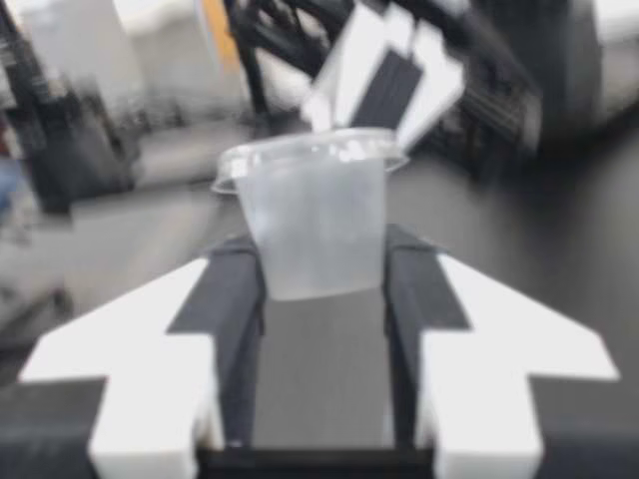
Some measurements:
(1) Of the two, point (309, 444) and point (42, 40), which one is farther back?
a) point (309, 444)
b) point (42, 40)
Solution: b) point (42, 40)
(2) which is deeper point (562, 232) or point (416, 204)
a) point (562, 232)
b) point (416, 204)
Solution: b) point (416, 204)
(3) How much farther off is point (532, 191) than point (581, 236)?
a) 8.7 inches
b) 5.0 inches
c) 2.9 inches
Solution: c) 2.9 inches
